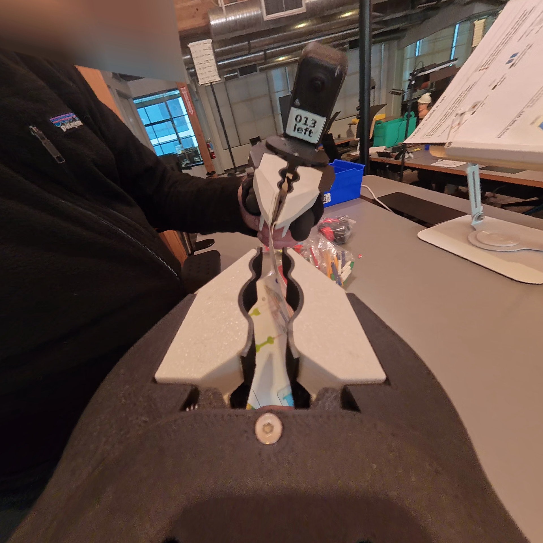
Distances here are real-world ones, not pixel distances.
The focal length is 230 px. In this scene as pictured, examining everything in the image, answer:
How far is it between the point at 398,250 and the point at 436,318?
0.649 feet

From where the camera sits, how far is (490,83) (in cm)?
41.3

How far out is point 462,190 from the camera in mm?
2396

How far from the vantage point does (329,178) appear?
22.9 centimetres

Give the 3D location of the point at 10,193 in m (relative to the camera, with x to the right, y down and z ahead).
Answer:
(-0.223, -0.067, 0.194)

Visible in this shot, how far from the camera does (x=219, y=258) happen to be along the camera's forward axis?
0.61 meters

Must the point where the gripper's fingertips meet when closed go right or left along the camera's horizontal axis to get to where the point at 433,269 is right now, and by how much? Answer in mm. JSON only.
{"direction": "right", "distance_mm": 293}

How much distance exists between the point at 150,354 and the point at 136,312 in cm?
25.2

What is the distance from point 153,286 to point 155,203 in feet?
0.61

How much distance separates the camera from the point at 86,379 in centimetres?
23.5

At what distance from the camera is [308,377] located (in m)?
0.07

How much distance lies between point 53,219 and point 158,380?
0.25 m

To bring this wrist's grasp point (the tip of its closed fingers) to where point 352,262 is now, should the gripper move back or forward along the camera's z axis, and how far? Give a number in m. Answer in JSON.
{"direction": "forward", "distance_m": 0.286}

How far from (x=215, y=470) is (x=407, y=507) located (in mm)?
35

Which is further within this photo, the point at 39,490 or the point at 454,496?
the point at 39,490

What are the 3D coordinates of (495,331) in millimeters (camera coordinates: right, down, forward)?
(288, 77, 294)

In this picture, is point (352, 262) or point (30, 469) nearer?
point (30, 469)

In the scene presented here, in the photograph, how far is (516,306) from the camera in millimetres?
317

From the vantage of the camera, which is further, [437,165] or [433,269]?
[437,165]

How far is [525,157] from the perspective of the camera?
12.42 inches

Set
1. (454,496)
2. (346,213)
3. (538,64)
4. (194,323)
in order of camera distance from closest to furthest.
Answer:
(454,496), (194,323), (538,64), (346,213)

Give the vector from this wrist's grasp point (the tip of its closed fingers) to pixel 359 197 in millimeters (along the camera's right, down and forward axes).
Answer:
(313, -248, 656)

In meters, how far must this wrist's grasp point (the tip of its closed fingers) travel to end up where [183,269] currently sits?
0.48

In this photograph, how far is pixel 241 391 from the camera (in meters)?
0.30

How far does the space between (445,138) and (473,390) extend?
44.5 centimetres

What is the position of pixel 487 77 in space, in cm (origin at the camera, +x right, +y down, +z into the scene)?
(39.9, -35.8, 42.2)

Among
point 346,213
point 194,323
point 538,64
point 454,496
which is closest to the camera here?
point 454,496
